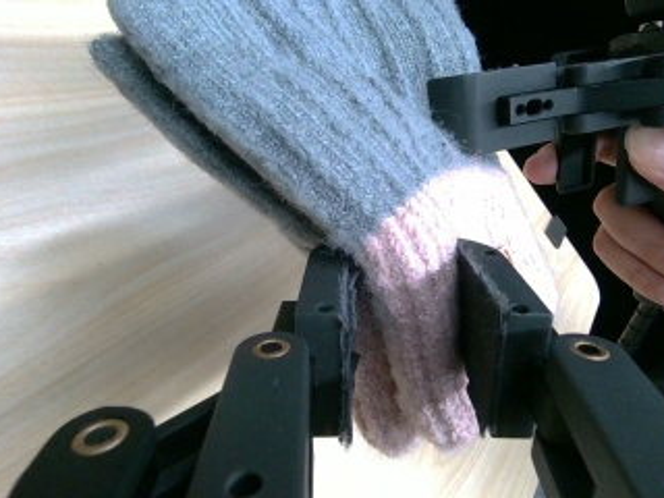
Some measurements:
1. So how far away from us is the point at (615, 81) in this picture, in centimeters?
Maybe 12.7 cm.
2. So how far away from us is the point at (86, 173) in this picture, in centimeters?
Maybe 19.6 cm.
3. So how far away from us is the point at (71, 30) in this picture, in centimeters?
Maybe 22.2 cm.
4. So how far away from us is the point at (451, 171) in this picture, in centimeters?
Maybe 10.5 cm.
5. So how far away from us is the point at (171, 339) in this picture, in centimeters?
Maybe 18.6 cm.
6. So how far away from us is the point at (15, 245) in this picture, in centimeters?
Maybe 17.0 cm.
